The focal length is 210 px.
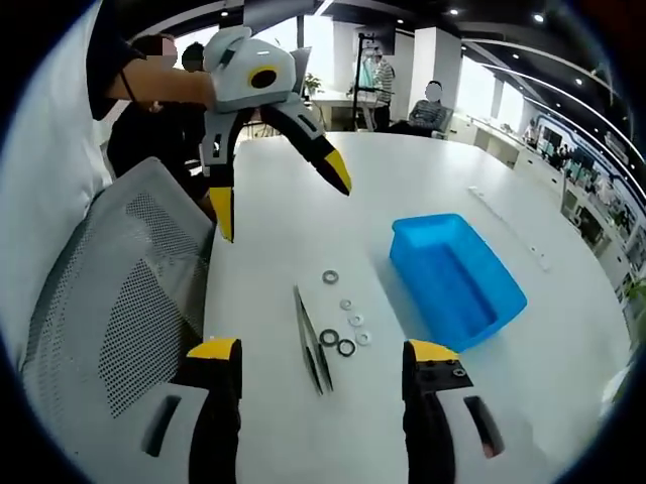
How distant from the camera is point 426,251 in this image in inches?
10.91

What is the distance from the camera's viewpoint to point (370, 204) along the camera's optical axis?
1.193 feet

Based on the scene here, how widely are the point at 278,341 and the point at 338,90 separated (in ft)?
13.829

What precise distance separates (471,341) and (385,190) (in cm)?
32.9

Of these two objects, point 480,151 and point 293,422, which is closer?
point 293,422

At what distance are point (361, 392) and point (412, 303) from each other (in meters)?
0.116

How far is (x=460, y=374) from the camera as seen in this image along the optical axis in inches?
2.50

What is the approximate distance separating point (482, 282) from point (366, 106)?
2204 millimetres

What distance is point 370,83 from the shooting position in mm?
1418

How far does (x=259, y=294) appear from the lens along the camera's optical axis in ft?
0.743

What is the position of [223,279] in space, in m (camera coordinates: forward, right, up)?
(0.238, -0.124, -0.041)

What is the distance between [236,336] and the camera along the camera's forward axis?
0.189 metres

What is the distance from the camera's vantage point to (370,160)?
0.511 meters

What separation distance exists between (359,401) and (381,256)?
18.1cm

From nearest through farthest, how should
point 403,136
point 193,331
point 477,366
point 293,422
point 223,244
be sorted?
point 293,422
point 477,366
point 193,331
point 223,244
point 403,136

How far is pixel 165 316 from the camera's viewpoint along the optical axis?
0.177m

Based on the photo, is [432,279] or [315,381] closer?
[315,381]

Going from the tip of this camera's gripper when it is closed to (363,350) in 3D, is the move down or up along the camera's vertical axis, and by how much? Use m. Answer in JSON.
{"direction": "down", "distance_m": 0.038}

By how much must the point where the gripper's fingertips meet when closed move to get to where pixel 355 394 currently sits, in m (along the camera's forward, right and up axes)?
(0.027, 0.023, -0.068)

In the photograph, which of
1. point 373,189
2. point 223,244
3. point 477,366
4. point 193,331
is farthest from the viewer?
point 373,189

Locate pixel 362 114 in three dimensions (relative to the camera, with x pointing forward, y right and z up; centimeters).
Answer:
(200.8, 42.4, 146.3)

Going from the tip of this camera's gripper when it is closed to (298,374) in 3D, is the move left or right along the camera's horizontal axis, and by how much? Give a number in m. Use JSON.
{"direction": "left", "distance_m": 0.028}

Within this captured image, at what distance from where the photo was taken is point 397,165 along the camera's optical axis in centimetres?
50.0

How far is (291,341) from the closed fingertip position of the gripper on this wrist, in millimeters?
80

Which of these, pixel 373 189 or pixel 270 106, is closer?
pixel 270 106

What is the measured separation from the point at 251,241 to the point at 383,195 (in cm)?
25.3

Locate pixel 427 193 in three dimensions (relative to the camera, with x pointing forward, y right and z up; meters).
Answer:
(0.406, 0.219, 0.114)
